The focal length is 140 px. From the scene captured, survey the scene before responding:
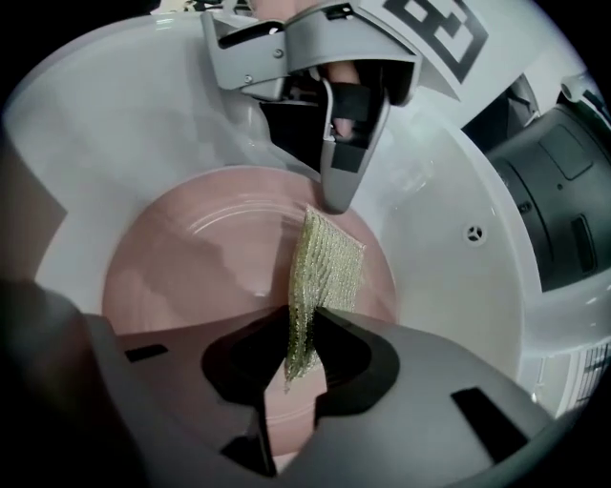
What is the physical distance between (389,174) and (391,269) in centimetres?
12.9

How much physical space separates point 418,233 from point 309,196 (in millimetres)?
144

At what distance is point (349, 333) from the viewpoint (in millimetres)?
65

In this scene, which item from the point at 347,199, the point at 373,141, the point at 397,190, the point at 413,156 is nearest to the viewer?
the point at 373,141

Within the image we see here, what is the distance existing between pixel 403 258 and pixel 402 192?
0.101 meters

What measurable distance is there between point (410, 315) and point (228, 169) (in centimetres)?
21.2

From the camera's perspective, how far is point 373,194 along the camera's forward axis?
198mm

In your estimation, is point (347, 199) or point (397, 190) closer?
point (347, 199)

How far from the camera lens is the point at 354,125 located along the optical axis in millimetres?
68

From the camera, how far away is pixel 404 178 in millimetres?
171

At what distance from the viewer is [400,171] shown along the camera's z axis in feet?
0.547

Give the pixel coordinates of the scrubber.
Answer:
(329, 257)

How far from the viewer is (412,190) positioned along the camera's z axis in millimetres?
176

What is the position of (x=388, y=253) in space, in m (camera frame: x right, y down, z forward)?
(0.109, 0.020, 0.176)

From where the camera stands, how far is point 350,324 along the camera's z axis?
7.3cm

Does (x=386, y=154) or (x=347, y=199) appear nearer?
(x=347, y=199)

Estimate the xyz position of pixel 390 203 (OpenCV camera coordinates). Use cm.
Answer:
(13.1, -5.4, 20.0)

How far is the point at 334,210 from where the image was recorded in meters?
0.122
